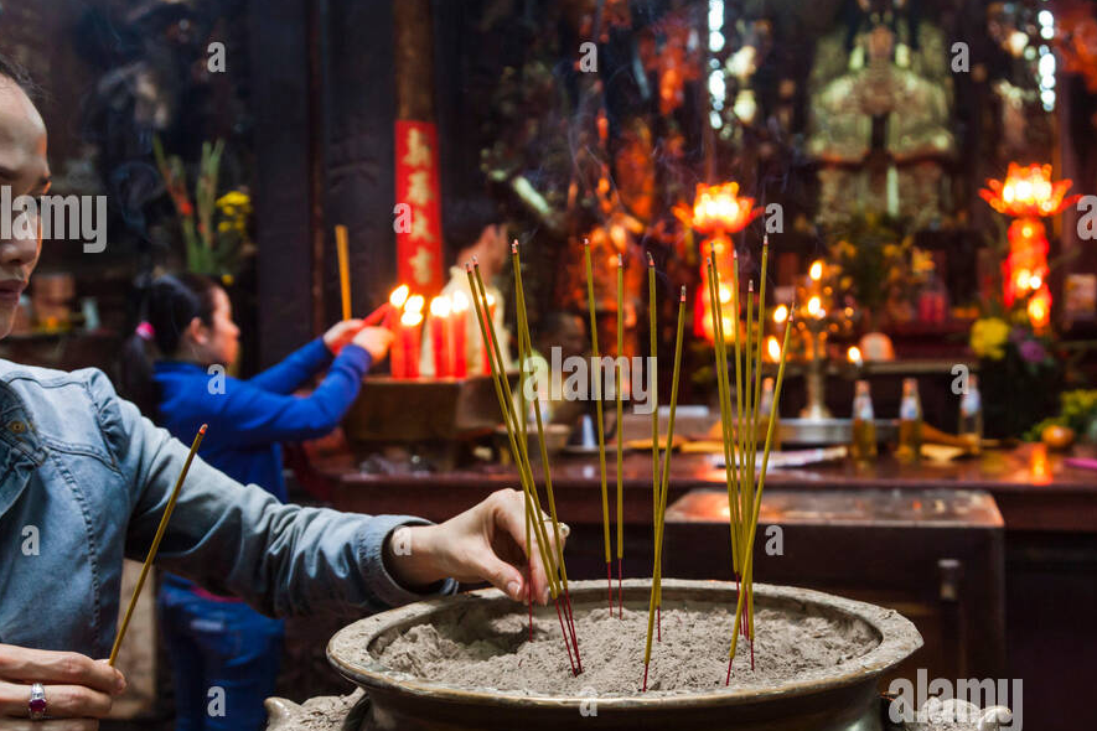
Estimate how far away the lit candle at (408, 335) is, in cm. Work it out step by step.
Opposite edges: (410, 292), (403, 378)
Physical size ≈ 28.8 cm
Size in the image = sqrt((410 - 403)^2 + (378 - 292)^2) = 86 px
Focal length ≈ 1110 px
Distance = focal length * physical size / size in the image = 1110 * 28.8 / 86 = 371.7 cm
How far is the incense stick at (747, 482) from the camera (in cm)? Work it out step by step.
Opposite edges: (764, 309), (729, 669)
Physical size ≈ 35.5 cm
Size in the image = sqrt((764 - 729)^2 + (669 - 309)^2) = 362 px
Distance = focal length * physical size / size in the image = 1110 * 35.5 / 362 = 108.9 cm
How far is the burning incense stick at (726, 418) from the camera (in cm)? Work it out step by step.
Opposite edges: (714, 251), (747, 582)
Physical size ≈ 30.2 cm
Size in the image = sqrt((747 - 714)^2 + (582 - 251)^2) = 333 px
Distance = focal length * physical size / size in the image = 1110 * 30.2 / 333 = 100.7 cm
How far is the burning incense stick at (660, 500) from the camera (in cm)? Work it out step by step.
Opposite edges: (653, 274), (645, 692)
Physical size ≈ 38.2 cm
Size in the image = sqrt((653 - 645)^2 + (692 - 274)^2) = 418 px
Distance = focal length * physical size / size in the image = 1110 * 38.2 / 418 = 101.4 cm
